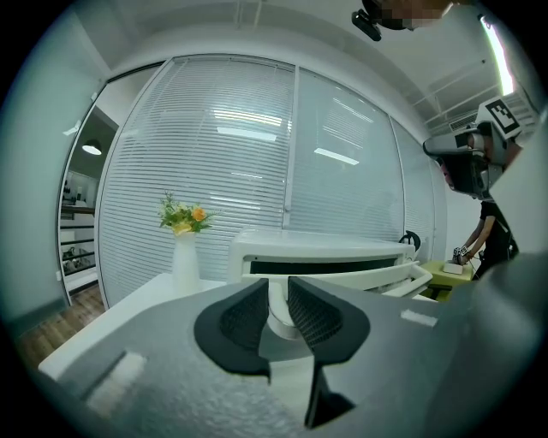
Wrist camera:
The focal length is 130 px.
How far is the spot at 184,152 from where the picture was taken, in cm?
The z-distance from the camera to the spot at 184,152 is 54.2 cm.
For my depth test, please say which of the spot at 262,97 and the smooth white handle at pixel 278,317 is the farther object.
Of the spot at 262,97 and the smooth white handle at pixel 278,317, the one sitting further away is the spot at 262,97.
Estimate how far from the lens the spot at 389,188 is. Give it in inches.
The camera is separated from the spot at 389,188 by 31.6 in.
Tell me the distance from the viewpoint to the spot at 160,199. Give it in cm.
From the viewpoint of this photo, the spot at 160,199 is 50.7 cm away.
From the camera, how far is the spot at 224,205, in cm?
The spot at 224,205 has a depth from the camera of 57.5 cm.
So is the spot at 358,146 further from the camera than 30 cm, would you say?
Yep.
